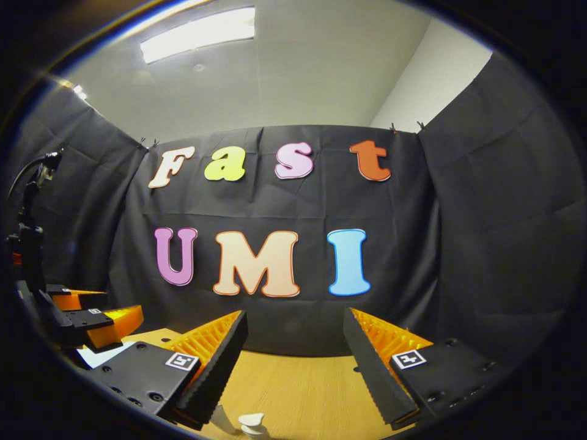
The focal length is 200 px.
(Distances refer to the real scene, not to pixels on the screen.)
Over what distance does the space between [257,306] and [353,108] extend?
2.60 m

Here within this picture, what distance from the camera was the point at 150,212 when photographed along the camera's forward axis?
882 millimetres

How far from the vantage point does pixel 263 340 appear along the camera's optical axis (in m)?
0.68

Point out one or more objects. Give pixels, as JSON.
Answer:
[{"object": "small white cap", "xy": [251, 420]}, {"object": "desk", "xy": [303, 391]}, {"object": "white sheet", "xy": [100, 357]}]

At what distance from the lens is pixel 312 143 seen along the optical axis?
1.00 meters

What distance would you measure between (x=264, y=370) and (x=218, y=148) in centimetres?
130.0

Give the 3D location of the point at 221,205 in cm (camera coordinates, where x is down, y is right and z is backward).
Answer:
(-8.2, -34.2, -88.4)

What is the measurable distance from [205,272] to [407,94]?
7.595 ft

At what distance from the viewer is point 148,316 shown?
2.338 feet

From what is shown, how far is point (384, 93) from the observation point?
1.67 m

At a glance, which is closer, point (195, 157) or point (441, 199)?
point (441, 199)

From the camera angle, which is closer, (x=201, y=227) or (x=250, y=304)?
(x=250, y=304)

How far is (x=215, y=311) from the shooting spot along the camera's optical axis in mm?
712

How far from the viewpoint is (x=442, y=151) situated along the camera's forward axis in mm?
734

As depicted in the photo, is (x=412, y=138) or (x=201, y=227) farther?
(x=412, y=138)

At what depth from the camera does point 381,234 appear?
2.555 feet

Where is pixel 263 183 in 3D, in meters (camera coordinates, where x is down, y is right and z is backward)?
(-0.207, -0.149, -0.936)

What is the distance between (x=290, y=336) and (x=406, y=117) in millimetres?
2106
